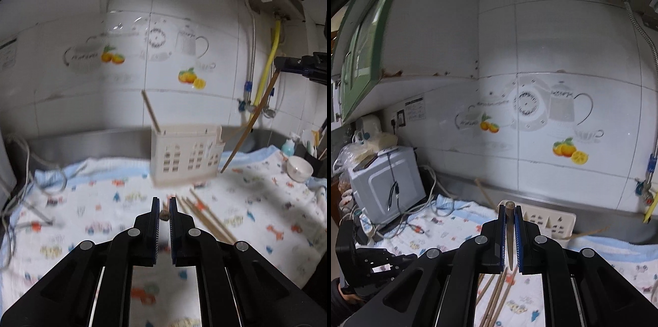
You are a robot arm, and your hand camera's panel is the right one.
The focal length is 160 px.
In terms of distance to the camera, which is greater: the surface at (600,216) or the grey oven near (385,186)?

The grey oven near (385,186) sits farther back.

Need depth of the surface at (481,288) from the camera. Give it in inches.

It's roughly 11.4 inches from the lens.

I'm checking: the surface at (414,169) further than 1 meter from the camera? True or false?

false

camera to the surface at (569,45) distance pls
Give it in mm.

The depth is 263 millimeters.

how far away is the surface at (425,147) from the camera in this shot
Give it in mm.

Close to 664 millimeters.

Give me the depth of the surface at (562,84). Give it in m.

0.316 meters from the camera.

